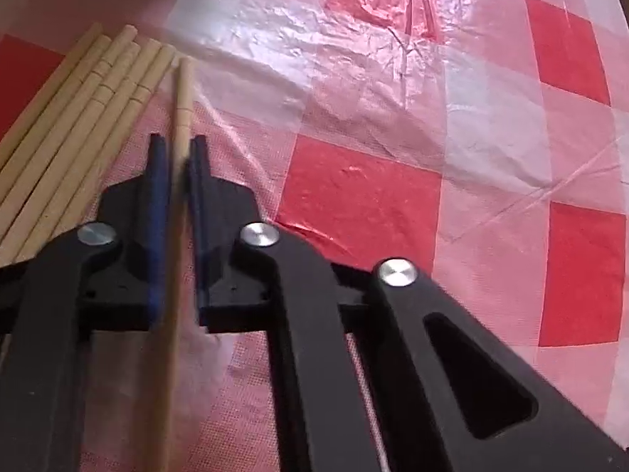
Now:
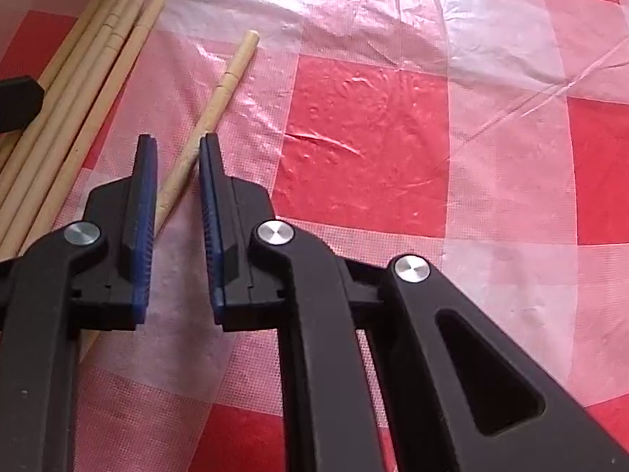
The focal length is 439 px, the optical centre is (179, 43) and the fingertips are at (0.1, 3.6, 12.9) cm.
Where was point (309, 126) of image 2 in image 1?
[299, 215]
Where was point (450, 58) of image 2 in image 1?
[447, 154]
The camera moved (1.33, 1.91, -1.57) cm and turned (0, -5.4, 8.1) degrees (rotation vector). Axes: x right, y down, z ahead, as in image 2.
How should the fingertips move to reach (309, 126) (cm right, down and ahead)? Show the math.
In image 1: (299, 215)
Lens distortion: too large to triangulate
Estimated depth: about 13.2 cm
Right of the camera: about 4.1 cm
Down from the camera: about 2.6 cm
From the fingertips = (right, down, depth) - fingertips = (4.1, 2.6, 13.2) - (0.1, 3.6, 12.9) = (4.0, -1.0, 0.3) cm
Between the fingers? maybe
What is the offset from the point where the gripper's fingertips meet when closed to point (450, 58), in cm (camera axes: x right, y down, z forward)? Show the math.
In image 1: (447, 154)
Lens distortion: too large to triangulate
Estimated depth: about 13.6 cm
Right of the camera: about 9.7 cm
Down from the camera: about 0.5 cm
From the fingertips = (right, down, depth) - fingertips = (9.7, 0.5, 13.6) - (0.1, 3.6, 12.9) = (9.6, -3.1, 0.7) cm
Between the fingers? no
